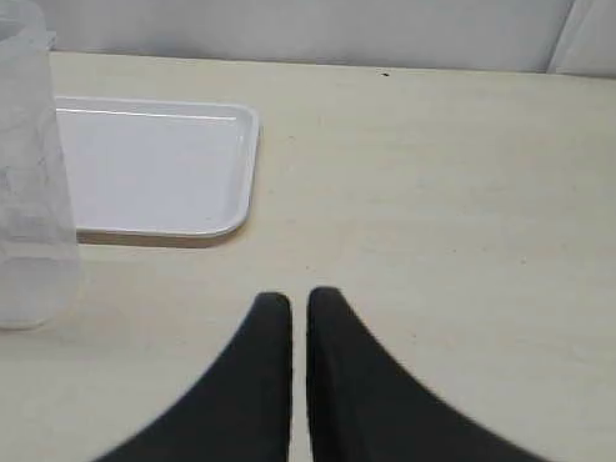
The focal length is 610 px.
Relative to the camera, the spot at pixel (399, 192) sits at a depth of 20in.
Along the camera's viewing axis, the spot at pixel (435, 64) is 28in out.
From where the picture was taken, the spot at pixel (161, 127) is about 22in away.
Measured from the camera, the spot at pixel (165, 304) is 15in away.
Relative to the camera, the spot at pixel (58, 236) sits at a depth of 14in.
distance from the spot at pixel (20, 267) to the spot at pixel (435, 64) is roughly 21in
